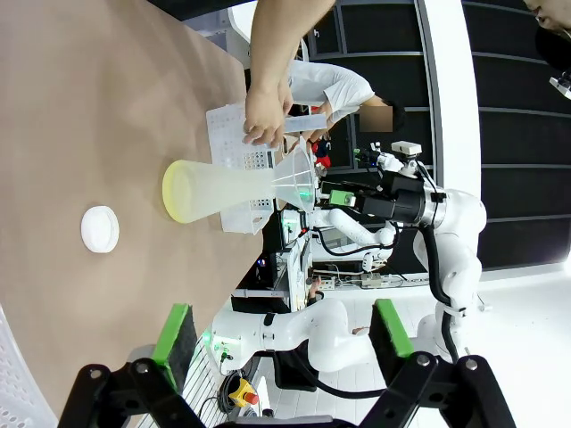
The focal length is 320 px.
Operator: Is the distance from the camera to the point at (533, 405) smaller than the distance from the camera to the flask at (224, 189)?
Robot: no
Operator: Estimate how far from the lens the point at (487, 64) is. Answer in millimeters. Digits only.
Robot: 3553
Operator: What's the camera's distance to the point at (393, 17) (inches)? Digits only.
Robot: 145.0
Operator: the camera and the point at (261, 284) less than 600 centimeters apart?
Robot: yes
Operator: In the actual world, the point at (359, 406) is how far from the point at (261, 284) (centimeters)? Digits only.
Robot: 155.4
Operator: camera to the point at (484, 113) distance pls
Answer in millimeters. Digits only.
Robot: 3791
